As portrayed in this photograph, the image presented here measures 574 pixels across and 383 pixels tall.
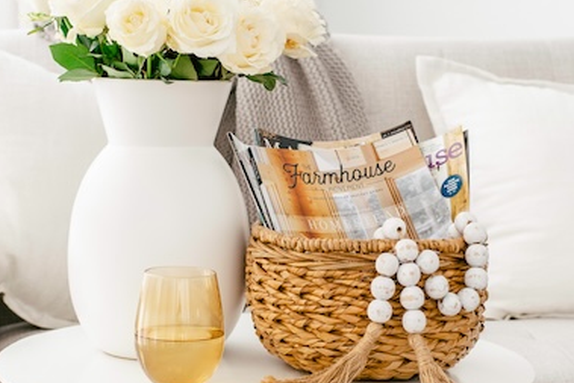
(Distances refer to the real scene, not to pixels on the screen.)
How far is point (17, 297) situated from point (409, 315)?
719 millimetres

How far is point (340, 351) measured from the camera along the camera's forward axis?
1.21 metres

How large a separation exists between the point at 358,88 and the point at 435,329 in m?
0.97

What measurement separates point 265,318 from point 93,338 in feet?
0.68

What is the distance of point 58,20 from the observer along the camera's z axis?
1.32 m

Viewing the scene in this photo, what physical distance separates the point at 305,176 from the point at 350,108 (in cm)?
70

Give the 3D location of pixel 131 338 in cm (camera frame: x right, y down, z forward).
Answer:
(-17, 16, 131)

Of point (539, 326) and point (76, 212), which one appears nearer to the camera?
point (76, 212)

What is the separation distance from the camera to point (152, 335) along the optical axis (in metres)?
1.18

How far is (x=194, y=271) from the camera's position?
48.5 inches

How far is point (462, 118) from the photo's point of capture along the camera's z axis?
2.06m

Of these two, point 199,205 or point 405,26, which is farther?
point 405,26

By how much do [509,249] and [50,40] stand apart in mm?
790

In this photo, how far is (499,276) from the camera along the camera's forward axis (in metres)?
1.95

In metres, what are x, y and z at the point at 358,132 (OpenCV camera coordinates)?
(0.12, -0.10, 2.01)

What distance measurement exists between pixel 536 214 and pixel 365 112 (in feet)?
1.14

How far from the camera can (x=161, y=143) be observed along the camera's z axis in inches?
51.9

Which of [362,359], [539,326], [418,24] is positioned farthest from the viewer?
[418,24]

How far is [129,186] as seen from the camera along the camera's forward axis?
1.31 metres

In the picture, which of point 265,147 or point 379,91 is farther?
point 379,91

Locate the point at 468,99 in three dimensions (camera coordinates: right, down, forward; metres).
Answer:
(0.31, -0.16, 2.07)

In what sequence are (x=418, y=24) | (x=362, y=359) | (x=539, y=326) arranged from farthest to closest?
(x=418, y=24) → (x=539, y=326) → (x=362, y=359)

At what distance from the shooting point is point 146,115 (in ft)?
4.30
